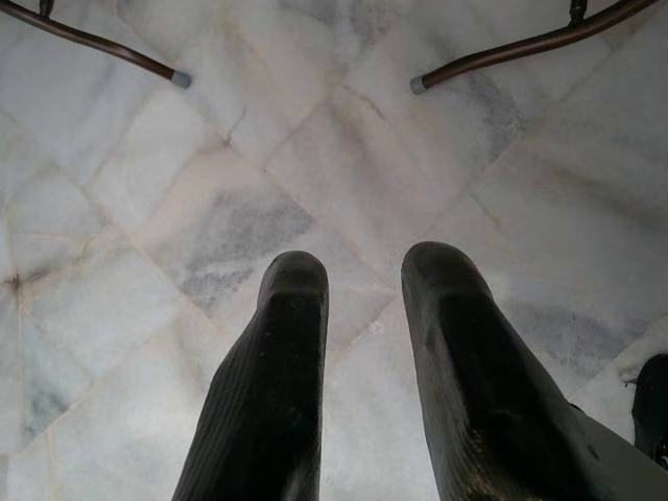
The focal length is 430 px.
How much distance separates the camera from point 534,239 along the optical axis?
0.635 metres

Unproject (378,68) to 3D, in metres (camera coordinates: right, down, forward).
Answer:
(0.069, -0.304, 0.709)

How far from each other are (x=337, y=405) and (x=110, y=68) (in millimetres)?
759

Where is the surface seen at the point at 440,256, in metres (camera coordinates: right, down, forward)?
(0.022, 0.001, 0.089)

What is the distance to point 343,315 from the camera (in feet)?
2.224

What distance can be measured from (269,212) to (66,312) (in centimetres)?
42.7

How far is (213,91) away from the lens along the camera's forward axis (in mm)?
764

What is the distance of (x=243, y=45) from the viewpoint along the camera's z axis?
76.3 cm

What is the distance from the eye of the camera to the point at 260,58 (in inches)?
29.63

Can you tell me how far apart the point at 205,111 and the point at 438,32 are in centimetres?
42.3

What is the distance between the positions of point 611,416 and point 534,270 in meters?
0.225

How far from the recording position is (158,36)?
80.7cm

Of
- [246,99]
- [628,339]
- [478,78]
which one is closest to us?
[628,339]

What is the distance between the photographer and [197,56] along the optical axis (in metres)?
0.781

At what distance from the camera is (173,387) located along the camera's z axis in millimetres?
722

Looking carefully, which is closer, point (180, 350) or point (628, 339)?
point (628, 339)

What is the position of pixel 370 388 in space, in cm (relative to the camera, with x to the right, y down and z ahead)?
(5.1, 21.4, 65.8)

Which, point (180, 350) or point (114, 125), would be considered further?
point (114, 125)

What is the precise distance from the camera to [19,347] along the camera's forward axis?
0.791 meters

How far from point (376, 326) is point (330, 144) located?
306 millimetres

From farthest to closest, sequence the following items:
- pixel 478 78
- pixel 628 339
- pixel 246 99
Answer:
pixel 246 99
pixel 478 78
pixel 628 339

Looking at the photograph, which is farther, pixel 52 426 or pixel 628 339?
pixel 52 426

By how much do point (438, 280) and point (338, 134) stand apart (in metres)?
0.661
